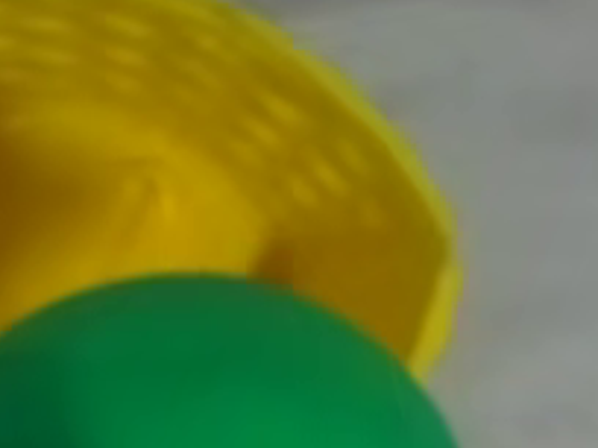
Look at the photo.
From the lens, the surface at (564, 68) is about 0.46 m away.
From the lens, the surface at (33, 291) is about 0.40 m away.
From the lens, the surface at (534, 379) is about 0.43 m away.
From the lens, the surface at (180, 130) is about 0.40 m away.
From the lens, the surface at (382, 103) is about 0.44 m away.
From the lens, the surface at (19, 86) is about 0.39 m away.
